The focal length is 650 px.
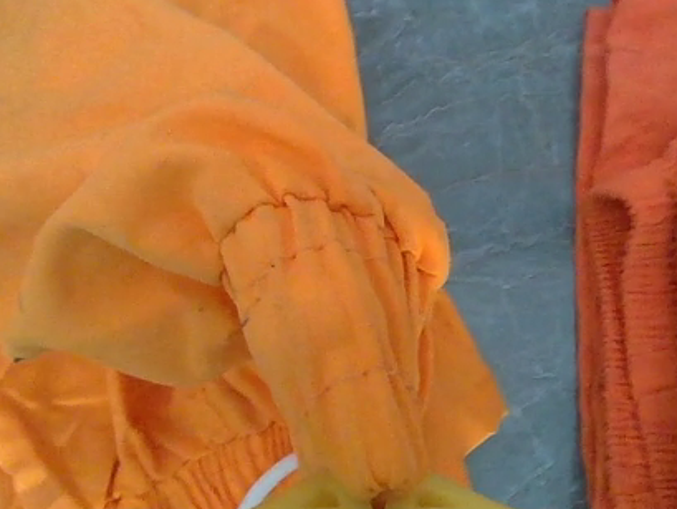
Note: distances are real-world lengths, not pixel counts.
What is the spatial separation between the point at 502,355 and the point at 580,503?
65 millimetres

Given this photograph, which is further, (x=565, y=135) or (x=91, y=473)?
(x=565, y=135)

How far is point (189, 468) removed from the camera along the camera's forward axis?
0.226 m

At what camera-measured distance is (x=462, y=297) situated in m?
0.268

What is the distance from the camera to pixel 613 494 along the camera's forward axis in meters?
0.228

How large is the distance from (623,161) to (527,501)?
0.478 feet

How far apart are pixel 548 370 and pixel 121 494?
167 millimetres

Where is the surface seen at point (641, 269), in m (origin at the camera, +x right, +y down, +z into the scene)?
(0.116, 0.006, 0.239)

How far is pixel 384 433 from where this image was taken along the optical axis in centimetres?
8.5

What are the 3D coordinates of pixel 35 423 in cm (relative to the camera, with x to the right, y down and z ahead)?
(-10.1, 5.7, 22.3)

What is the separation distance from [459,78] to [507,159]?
1.72 inches

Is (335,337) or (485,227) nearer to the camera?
(335,337)

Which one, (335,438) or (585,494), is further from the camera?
(585,494)

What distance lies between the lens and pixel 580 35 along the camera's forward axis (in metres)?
0.293

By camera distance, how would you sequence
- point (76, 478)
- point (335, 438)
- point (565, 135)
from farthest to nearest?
point (565, 135)
point (76, 478)
point (335, 438)

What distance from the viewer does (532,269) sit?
270 mm

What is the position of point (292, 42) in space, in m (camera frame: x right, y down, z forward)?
(-0.017, -0.079, 0.242)

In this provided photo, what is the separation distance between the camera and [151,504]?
0.224 metres

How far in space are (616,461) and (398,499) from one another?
18.6 centimetres

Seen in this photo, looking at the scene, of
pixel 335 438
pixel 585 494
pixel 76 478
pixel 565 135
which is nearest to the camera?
pixel 335 438

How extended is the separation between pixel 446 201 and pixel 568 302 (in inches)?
2.64

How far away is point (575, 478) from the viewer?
0.821 feet

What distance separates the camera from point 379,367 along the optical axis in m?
0.090
